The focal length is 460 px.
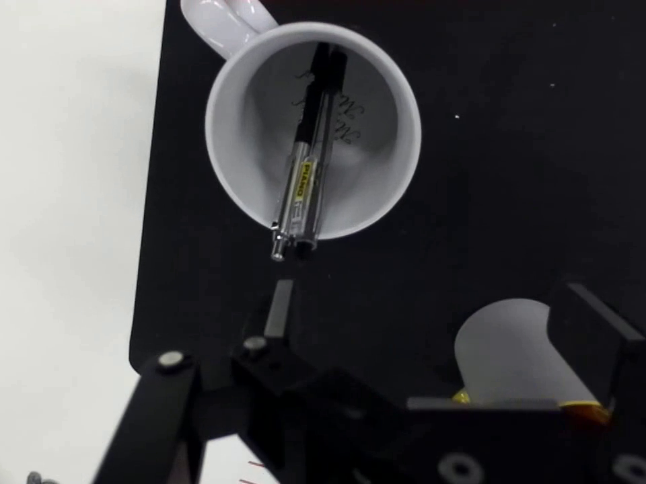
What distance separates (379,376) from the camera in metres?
0.366

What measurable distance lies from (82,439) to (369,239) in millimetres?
338

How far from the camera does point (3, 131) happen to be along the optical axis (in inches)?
12.01

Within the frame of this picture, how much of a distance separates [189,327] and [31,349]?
143mm

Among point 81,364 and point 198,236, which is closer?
point 198,236

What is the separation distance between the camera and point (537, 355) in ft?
0.893

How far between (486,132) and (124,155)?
231mm

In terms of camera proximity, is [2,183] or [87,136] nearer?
[87,136]

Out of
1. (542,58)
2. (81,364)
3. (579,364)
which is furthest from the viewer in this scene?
(81,364)

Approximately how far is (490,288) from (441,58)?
159mm

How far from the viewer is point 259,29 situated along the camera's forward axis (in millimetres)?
243

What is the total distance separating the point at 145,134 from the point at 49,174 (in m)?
0.077

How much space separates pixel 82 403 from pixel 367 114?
0.354 meters

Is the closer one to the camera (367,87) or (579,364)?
(579,364)

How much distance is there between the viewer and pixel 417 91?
270 millimetres

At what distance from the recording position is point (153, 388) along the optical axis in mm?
99

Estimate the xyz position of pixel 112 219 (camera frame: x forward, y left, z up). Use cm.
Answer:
(32.7, 14.8, 1.6)

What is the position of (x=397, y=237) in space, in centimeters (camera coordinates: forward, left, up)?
(31.2, -5.1, 0.3)

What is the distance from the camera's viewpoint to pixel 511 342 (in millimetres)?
290

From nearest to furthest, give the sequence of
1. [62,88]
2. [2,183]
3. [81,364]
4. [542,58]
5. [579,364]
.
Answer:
1. [579,364]
2. [542,58]
3. [62,88]
4. [2,183]
5. [81,364]

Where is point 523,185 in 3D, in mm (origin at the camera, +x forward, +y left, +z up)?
(289, -127, 36)

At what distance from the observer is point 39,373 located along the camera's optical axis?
1.313 feet

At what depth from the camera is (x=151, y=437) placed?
8.4 centimetres
